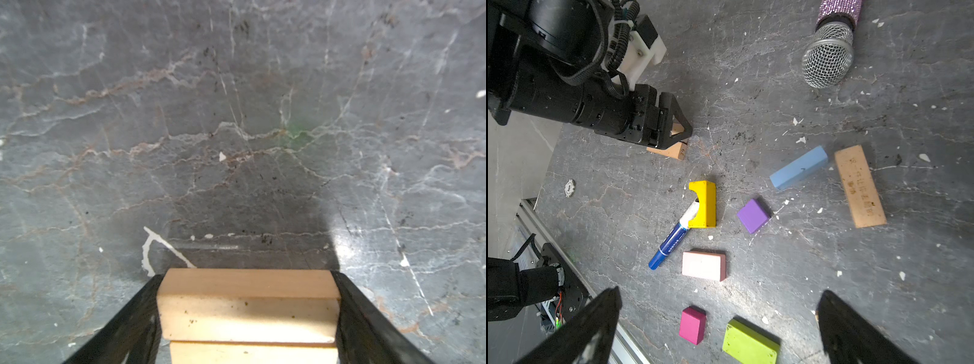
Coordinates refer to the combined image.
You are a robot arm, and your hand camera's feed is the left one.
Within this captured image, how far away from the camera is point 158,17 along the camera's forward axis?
0.066 meters

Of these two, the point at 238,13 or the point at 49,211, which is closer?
the point at 238,13

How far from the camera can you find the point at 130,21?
0.219 feet

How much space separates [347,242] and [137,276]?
0.099 metres

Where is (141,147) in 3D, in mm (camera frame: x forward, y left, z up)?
(81, 39, 13)

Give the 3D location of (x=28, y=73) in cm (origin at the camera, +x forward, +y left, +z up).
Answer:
(7.4, 7.7, 3.6)

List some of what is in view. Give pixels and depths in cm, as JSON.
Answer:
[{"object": "smooth tan bar", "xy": [249, 317], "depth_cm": 8.7}]

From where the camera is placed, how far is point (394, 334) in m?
0.065

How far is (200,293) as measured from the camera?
8.6cm

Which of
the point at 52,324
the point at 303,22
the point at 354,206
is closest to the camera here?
the point at 303,22

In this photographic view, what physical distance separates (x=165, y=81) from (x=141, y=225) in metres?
0.058

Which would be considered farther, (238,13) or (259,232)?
(259,232)

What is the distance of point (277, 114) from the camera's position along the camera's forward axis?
0.074 metres

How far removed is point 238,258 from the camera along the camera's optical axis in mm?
95

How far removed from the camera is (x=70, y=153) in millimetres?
83

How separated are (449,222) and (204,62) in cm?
11.6

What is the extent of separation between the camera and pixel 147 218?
9.1cm

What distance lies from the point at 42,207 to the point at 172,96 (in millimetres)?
75
